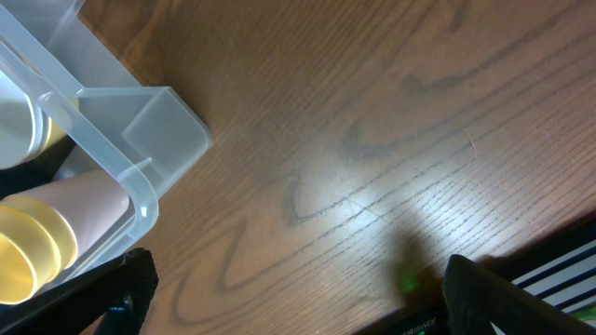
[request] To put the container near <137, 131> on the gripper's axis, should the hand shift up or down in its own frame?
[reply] Down.
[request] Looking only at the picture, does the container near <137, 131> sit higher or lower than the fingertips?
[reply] Higher.
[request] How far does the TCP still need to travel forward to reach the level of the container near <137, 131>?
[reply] 0.219 metres.
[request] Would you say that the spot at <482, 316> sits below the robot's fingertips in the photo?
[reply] Yes.
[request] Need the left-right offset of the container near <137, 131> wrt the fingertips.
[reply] 0.161 metres to the left.
